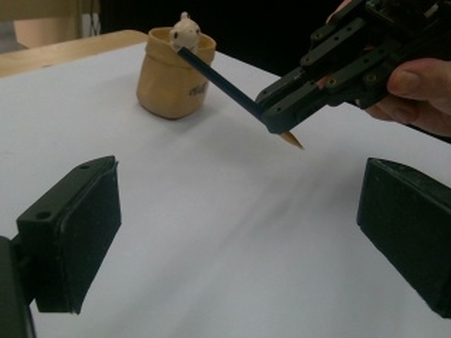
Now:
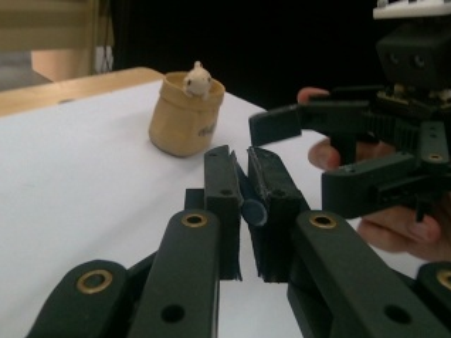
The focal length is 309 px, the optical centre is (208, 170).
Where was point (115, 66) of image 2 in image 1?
[102, 31]
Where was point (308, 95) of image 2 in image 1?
moved
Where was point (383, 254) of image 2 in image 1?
hidden
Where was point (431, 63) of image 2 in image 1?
out of view
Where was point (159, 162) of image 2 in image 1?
[149, 125]
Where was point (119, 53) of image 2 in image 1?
[106, 19]
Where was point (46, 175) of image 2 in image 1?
[27, 142]
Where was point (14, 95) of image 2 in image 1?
out of view
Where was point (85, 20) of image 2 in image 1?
out of view
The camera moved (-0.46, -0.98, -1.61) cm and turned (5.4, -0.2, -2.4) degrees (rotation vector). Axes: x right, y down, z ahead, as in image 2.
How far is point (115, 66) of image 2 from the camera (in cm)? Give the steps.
In image 1: (102, 31)
Lens distortion: small
Corrected for the turn = (102, 31) rotated by (-5.4, 0.2, 2.4) degrees = (112, 61)
Disparity in y = 61 - 66 = -5 px, too small to triangulate
Depth by eye: about 149.5 cm
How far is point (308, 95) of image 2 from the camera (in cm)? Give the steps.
In image 1: it moved, so can't triangulate
Depth by eye: about 22.9 cm
